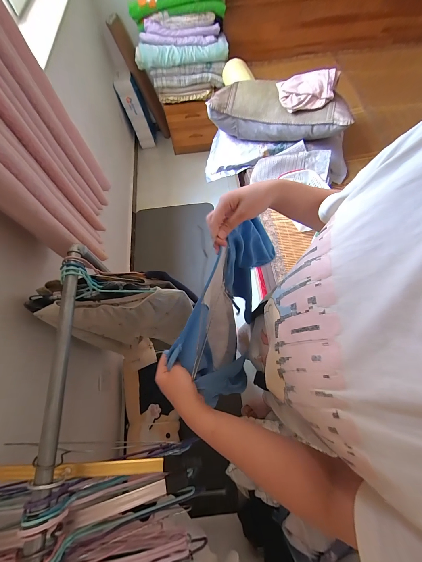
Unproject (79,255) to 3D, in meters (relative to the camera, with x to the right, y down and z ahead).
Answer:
(-0.288, -0.055, 0.512)

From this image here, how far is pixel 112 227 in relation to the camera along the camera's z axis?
1631mm

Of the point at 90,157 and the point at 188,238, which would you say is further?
the point at 188,238

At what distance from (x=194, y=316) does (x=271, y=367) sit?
0.15 meters

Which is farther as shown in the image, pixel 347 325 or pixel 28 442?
pixel 28 442

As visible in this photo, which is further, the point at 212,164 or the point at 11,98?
the point at 212,164

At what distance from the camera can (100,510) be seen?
0.39 m

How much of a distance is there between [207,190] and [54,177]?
1302 millimetres

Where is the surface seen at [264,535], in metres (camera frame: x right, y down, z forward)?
(0.179, 0.851, 0.782)

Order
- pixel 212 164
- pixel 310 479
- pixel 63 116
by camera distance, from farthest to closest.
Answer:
pixel 212 164 → pixel 63 116 → pixel 310 479

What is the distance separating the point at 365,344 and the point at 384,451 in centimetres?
8.2

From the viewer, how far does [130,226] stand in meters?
1.68

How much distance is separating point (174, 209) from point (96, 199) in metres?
1.03

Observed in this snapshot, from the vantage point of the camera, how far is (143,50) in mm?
1334

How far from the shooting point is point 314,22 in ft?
4.68

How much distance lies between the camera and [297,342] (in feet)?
0.91

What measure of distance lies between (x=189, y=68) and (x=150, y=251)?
3.755 feet

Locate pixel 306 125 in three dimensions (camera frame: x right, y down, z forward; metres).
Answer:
(0.426, -0.697, 1.046)

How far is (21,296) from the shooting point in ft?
2.02

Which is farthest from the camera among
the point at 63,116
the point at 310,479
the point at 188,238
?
the point at 188,238

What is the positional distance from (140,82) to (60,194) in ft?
4.79

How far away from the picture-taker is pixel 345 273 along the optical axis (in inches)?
9.79

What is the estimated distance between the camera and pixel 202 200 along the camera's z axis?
179.8 cm
